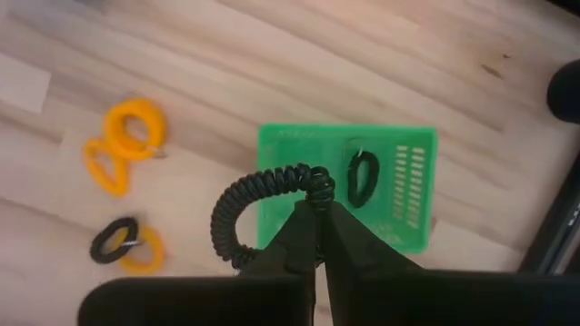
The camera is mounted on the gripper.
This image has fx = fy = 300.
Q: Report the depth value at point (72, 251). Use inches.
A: about 11.9 inches
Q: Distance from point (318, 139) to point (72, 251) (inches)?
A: about 11.1 inches
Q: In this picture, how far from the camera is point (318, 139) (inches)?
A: about 11.9 inches
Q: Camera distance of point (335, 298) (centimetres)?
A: about 7.9 centimetres
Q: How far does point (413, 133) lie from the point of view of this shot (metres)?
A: about 0.264 metres
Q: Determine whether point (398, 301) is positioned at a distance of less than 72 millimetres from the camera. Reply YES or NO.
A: YES
